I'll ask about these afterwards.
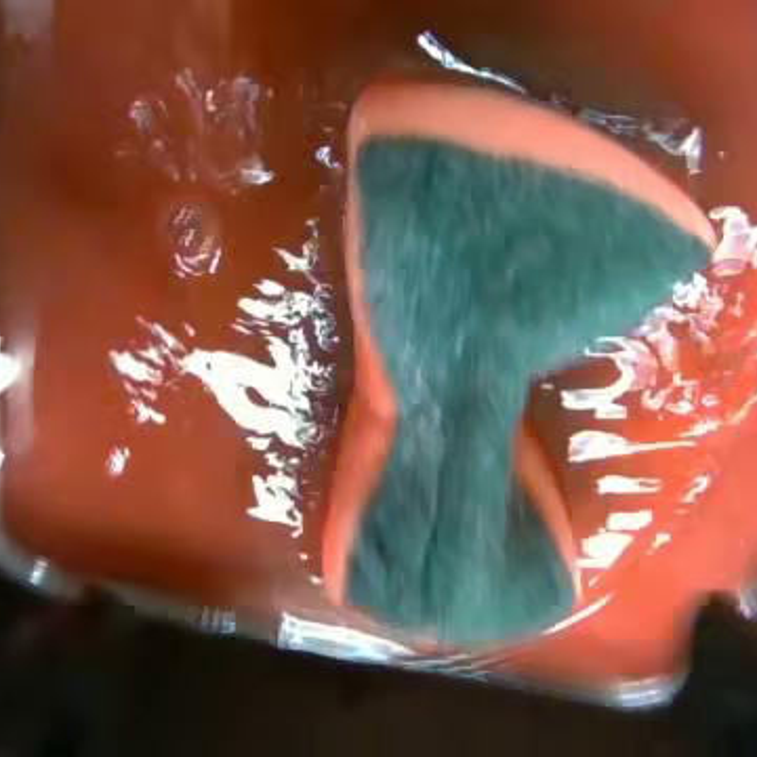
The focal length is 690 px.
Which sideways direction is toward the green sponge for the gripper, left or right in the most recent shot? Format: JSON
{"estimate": "right"}
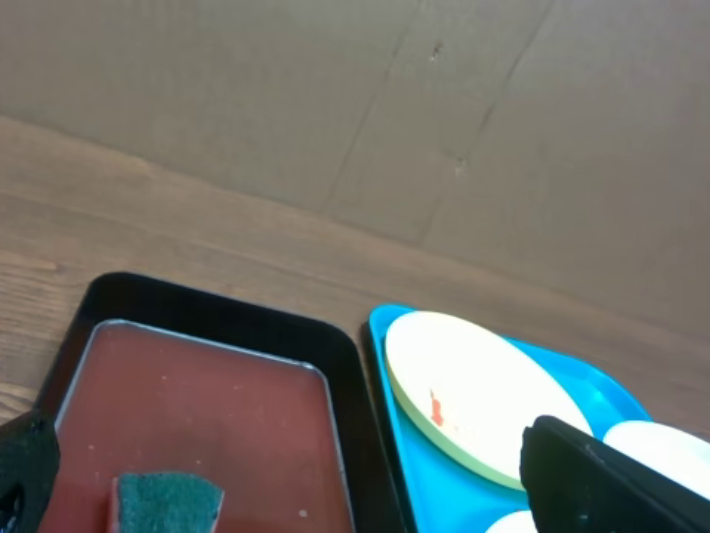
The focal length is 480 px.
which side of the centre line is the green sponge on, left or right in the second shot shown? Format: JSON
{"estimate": "left"}
